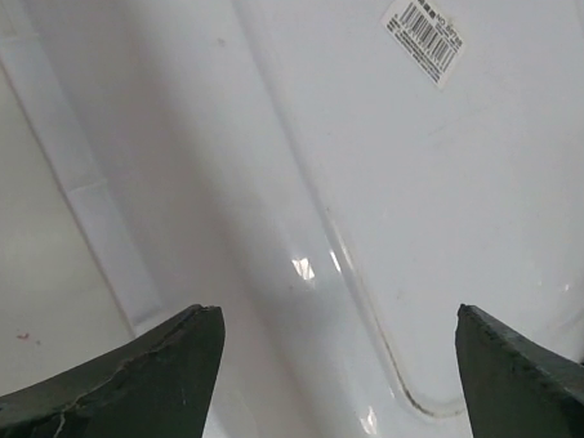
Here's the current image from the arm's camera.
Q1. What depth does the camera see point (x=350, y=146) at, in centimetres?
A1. 19.2 cm

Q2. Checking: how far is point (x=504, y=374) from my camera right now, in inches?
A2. 3.9 in

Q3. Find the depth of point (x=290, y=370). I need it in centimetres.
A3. 18.4 cm

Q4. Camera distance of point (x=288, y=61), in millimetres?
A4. 184 mm

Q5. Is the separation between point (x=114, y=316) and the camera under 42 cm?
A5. yes

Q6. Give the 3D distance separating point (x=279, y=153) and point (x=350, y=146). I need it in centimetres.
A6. 2.9 cm

